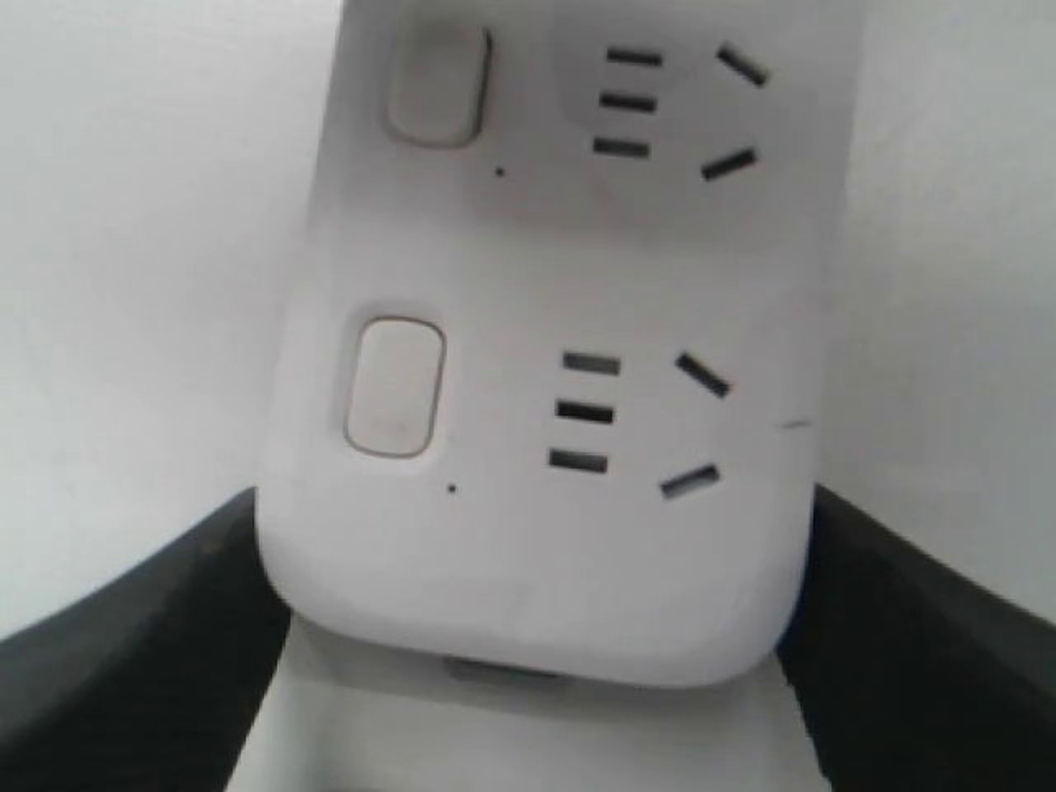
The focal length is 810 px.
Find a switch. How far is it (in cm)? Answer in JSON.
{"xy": [401, 350], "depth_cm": 10.0}
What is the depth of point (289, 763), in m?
0.124
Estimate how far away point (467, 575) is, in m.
0.096
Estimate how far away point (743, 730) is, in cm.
12.3
